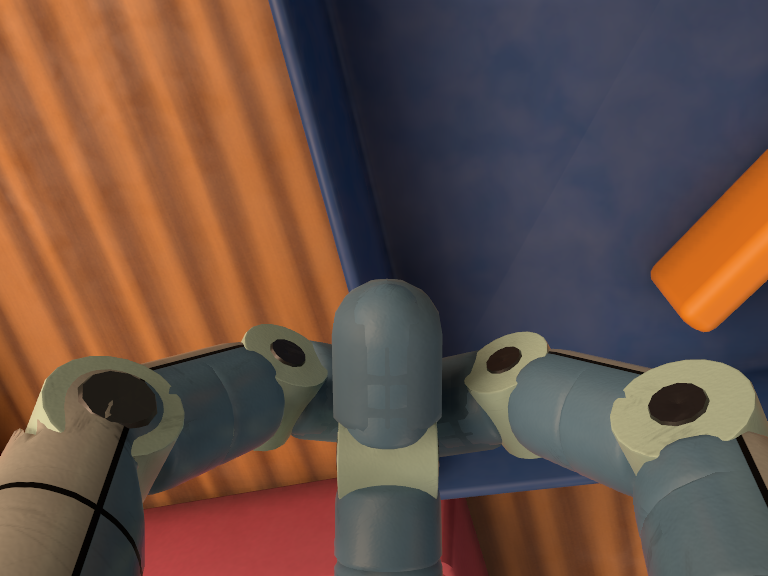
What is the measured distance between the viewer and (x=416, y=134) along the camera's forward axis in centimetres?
47.1

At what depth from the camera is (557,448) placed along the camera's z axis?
93mm

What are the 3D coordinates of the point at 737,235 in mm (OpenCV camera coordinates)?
(232, -34, 404)

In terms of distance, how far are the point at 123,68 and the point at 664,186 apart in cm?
43.1

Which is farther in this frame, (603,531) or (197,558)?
(603,531)

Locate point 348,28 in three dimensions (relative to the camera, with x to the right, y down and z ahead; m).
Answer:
(-0.026, -0.189, 0.450)

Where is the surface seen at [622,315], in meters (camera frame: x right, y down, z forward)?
(0.195, 0.023, 0.504)

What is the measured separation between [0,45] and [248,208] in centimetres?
23.4

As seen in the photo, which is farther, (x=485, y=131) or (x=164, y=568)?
(x=164, y=568)

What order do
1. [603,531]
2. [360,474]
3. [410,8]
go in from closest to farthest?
[360,474], [410,8], [603,531]

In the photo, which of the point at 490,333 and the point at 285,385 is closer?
the point at 285,385

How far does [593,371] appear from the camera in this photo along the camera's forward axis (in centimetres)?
9.3

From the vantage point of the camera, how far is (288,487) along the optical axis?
61.7 cm

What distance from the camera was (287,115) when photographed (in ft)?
1.602

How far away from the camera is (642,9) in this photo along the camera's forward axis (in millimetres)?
422

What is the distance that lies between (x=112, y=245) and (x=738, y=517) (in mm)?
566

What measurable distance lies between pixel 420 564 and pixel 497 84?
0.411m

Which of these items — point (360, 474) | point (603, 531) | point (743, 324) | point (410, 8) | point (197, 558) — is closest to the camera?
point (360, 474)

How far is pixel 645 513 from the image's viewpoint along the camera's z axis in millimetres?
72

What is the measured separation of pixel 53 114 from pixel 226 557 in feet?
1.337

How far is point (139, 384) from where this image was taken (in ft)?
0.266

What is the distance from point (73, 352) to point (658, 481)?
24.62 inches

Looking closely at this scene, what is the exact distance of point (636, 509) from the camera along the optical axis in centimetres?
7.4
